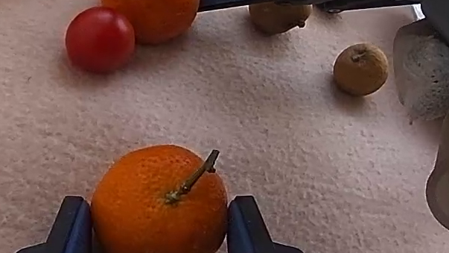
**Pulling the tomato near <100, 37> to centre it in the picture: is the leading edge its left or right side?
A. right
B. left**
A

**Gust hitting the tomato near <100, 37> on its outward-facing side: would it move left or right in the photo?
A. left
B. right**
B

